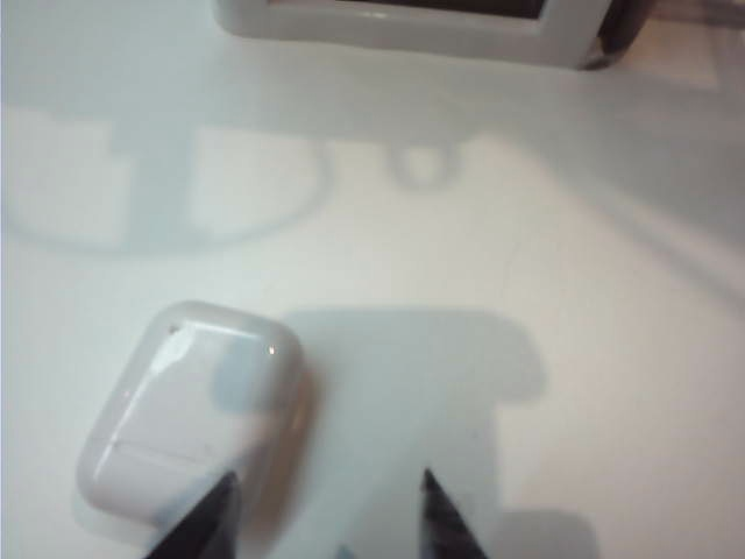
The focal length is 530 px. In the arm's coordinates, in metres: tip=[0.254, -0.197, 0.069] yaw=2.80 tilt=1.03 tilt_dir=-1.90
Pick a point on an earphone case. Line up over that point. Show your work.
Earphone case: at (192, 414)
Going straight down, the gripper lands at: (348, 520)
Gap right in the picture: about -0.035 m
Gap up in the picture: about 0.020 m
Picture right, in the arm's axes = (cos(yaw), sin(yaw)) = (cos(2.80), sin(2.80)) = (-0.942, 0.335)
Picture up, in the arm's axes = (-sin(yaw), cos(yaw)) = (-0.335, -0.942)
Move = gap right * picture right + gap up * picture up = -0.035 * (-0.942, 0.335) + 0.020 * (-0.335, -0.942) = (0.026, -0.031) m
Goal = tip + move = (0.254, -0.197) + (0.026, -0.031) = (0.280, -0.228) m
Length of the move = sqrt(0.026^2 + (-0.031)^2) = 0.040 m
Already lined up (within 0.02 m)? 0.040 >= 0.02, so no
